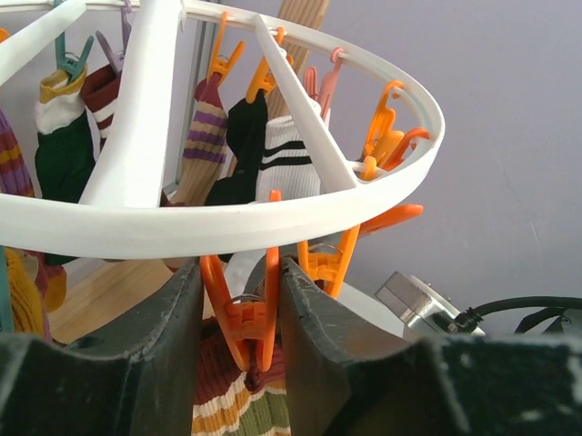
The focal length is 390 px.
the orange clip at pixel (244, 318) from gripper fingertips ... 2.0 centimeters.
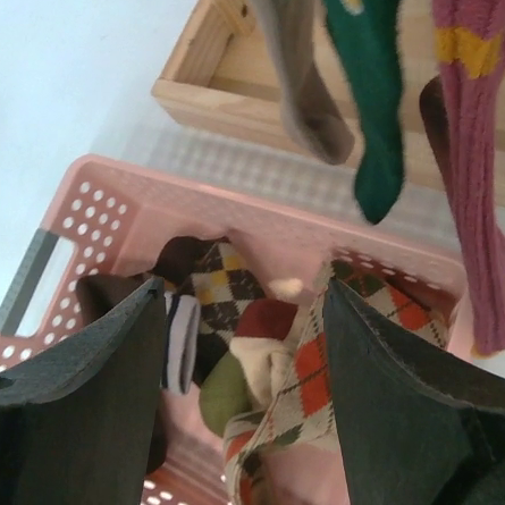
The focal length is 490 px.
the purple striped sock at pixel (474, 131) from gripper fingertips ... 7.9 centimeters.
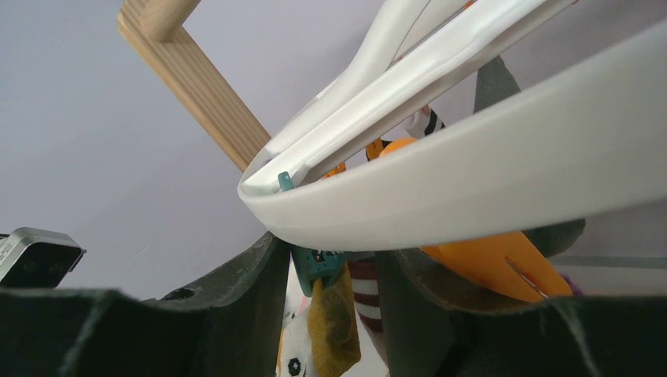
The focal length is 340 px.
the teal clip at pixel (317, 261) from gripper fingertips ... 1.9 centimeters.
